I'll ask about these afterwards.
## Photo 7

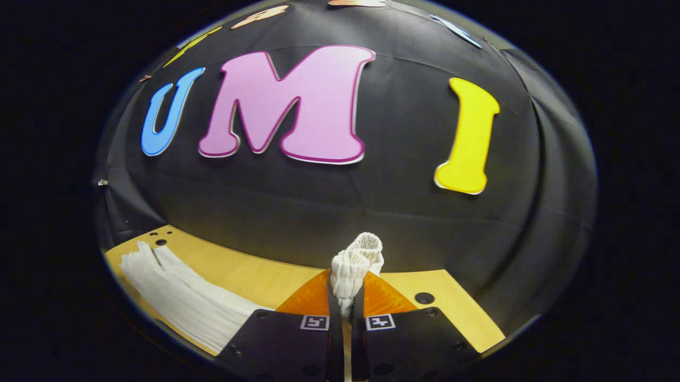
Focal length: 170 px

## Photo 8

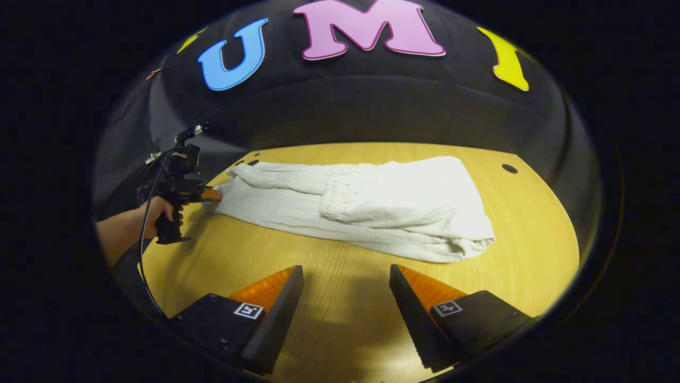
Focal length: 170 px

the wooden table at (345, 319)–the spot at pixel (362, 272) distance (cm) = 7.4
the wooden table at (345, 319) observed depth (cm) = 14.7
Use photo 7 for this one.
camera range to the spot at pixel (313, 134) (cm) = 31.5
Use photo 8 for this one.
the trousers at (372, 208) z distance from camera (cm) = 24.5
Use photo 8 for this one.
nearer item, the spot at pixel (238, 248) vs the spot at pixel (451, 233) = spot at pixel (451, 233)
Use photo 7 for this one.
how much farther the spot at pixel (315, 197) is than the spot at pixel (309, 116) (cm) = 7.1
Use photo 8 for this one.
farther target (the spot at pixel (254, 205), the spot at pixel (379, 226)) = spot at pixel (254, 205)
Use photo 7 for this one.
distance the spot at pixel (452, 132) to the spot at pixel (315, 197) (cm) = 36.8
